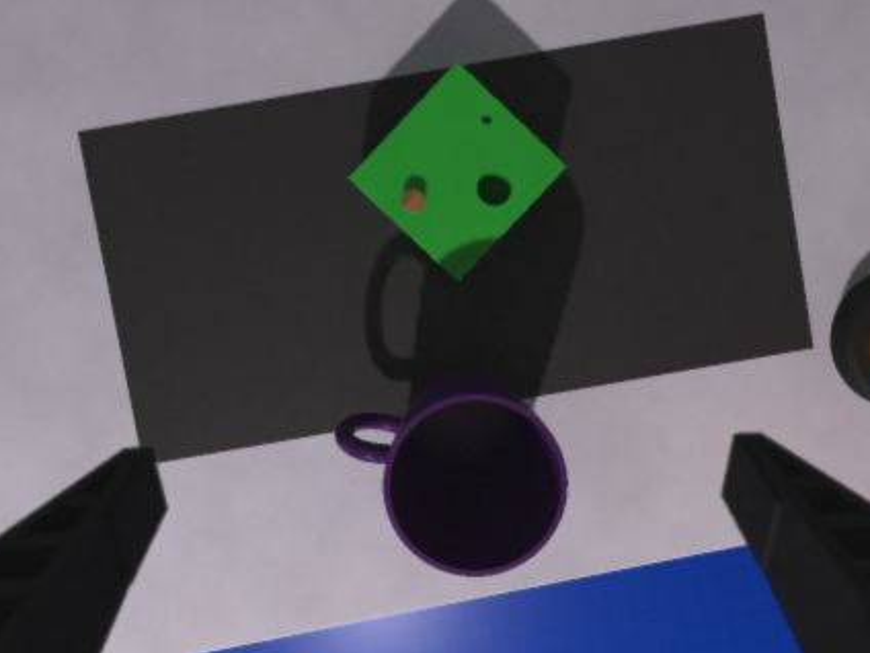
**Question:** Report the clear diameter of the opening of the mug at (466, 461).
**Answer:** About 8 centimeters

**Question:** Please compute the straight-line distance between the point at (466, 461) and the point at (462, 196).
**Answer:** About 17 centimeters

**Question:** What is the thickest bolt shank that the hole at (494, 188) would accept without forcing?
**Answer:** About 2 centimeters

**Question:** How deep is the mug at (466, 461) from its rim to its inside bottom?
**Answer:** About 11 centimeters

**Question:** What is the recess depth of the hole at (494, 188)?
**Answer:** About 3 centimeters

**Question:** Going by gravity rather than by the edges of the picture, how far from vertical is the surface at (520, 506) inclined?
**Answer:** About 3°

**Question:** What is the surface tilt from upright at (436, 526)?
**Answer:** About 3°

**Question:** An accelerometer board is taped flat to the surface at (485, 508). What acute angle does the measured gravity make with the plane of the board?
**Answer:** About 4°

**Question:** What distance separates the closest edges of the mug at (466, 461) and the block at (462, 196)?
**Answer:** About 5 centimeters

